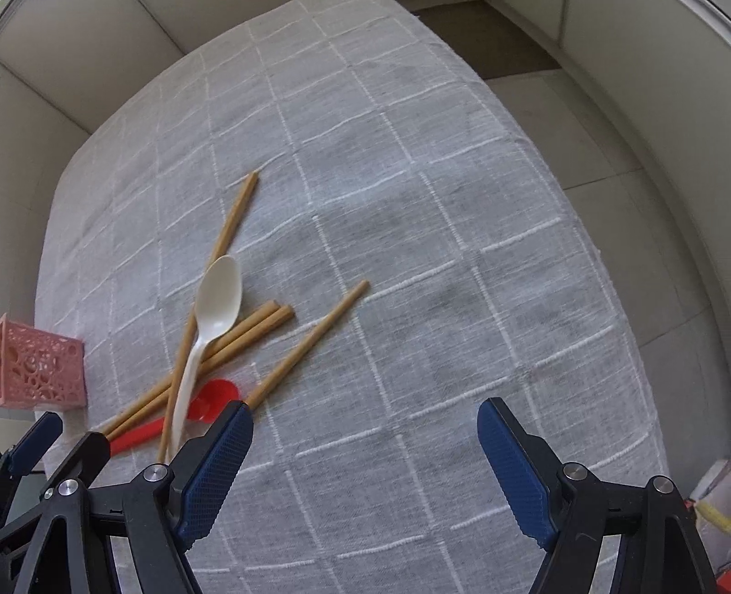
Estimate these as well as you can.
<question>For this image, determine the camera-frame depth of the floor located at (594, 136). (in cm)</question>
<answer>approx. 48.2 centimetres</answer>
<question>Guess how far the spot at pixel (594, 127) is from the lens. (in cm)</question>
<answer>approx. 48.5 centimetres</answer>
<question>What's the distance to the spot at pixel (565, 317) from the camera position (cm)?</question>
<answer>approx. 15.7 centimetres</answer>
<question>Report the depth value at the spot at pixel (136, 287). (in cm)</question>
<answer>approx. 23.9 centimetres</answer>
